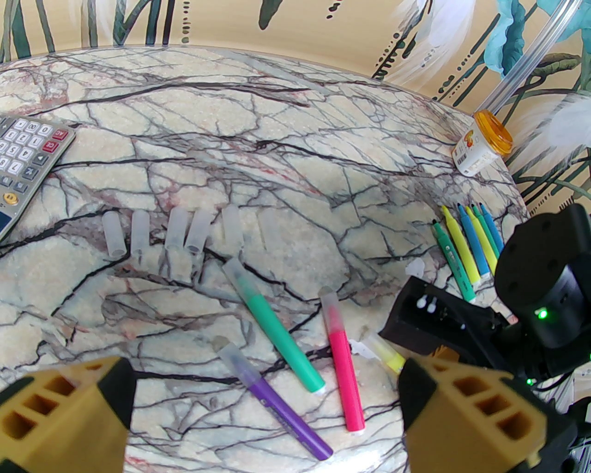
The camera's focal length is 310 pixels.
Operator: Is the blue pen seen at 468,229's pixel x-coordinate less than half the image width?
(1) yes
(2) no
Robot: (2) no
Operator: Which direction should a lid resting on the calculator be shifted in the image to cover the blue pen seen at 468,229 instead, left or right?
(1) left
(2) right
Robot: (2) right
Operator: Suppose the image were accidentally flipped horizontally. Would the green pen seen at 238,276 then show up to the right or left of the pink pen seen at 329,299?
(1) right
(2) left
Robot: (1) right
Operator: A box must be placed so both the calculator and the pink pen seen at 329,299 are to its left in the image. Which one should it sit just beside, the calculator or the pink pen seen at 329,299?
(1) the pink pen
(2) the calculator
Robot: (1) the pink pen
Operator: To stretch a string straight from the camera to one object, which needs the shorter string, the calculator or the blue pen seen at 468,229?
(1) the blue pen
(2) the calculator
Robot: (2) the calculator
